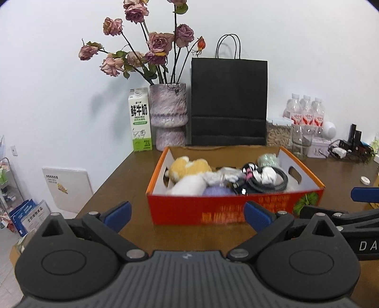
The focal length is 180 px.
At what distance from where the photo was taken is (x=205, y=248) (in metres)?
0.253

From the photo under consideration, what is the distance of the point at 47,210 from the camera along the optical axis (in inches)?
40.29

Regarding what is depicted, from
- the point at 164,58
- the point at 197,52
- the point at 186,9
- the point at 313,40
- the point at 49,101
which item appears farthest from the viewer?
the point at 49,101

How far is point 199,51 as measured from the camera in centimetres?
40.1

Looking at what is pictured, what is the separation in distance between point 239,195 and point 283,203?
0.089 metres

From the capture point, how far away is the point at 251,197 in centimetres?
26.4

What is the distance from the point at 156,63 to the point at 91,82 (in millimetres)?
407

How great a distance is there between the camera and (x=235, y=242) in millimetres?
260

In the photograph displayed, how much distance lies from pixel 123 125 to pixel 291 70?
0.743m

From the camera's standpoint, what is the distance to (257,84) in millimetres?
503

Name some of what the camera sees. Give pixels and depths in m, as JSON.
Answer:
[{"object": "crowded red box", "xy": [213, 208], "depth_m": 0.276}]

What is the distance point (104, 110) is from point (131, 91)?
20.0 cm

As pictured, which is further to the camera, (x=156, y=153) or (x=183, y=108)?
(x=156, y=153)

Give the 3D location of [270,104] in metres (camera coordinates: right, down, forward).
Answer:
(0.332, -0.219, 0.632)

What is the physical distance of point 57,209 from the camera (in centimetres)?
101.9

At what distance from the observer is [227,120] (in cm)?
56.9

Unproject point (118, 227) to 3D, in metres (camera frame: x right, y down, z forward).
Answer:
(-0.051, 0.050, 0.115)

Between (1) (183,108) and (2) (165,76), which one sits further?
(1) (183,108)
